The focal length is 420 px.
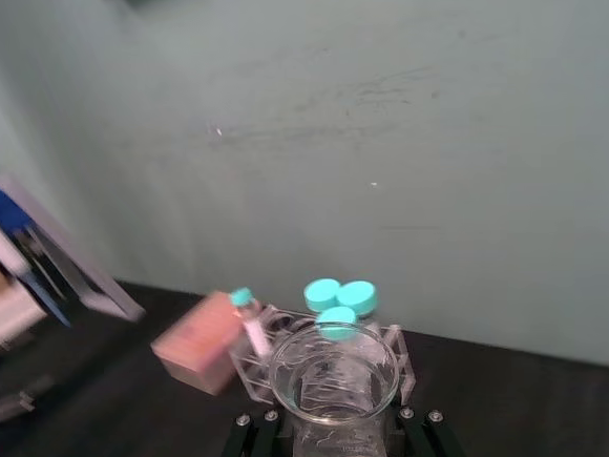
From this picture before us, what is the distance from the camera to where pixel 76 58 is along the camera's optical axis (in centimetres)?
97.0

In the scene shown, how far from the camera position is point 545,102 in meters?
0.520

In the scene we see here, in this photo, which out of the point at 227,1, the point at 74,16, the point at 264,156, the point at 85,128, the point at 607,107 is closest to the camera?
the point at 607,107

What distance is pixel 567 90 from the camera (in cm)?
50.2

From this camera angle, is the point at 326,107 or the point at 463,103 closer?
the point at 463,103

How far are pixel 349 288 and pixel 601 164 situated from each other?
398 mm

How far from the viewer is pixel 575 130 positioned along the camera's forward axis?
1.703 ft

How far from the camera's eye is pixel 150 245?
126.4cm

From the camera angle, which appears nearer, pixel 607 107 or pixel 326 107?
pixel 607 107

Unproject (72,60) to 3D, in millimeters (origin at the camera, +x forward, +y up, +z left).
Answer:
(980, 400, 550)

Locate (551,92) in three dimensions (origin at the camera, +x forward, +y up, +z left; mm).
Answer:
(511, 168, -307)

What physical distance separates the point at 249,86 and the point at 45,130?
82.9 cm

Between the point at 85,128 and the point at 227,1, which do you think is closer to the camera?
the point at 227,1

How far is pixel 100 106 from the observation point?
1020mm

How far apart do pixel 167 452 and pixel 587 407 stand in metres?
0.395

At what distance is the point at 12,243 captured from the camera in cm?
56.9

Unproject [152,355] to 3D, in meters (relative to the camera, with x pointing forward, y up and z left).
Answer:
(0.570, -0.177, 0.211)

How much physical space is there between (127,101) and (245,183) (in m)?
0.349

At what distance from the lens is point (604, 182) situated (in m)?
0.532

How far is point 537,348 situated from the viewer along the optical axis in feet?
2.351

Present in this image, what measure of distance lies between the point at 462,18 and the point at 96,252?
1.435 metres

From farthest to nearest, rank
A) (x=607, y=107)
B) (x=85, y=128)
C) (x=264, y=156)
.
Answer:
(x=85, y=128)
(x=264, y=156)
(x=607, y=107)

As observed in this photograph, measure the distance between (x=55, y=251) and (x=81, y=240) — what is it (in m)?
0.908
